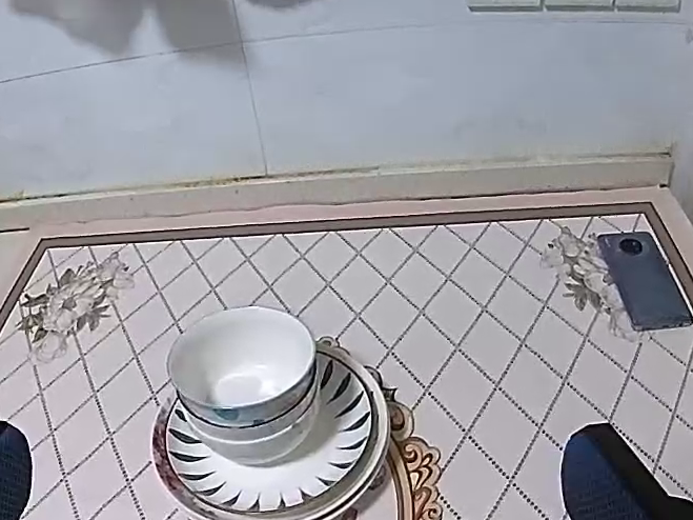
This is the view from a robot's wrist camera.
Which border of the frame, right or left, lies nearest the phone?
right
Which side of centre would the phone appear on in a copy of this photo wrongly mirrored left-to-right twice, right or left?
right
